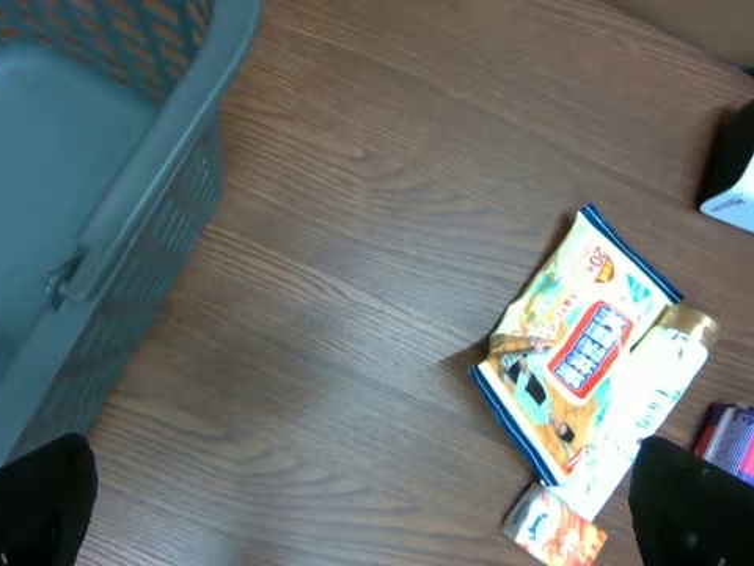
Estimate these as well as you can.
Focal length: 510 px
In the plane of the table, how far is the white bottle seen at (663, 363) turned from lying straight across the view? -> 56°
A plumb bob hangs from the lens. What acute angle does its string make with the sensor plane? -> 80°
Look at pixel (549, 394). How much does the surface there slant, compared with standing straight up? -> 71°
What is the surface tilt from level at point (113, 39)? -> 85°
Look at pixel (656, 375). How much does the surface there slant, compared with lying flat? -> 32°
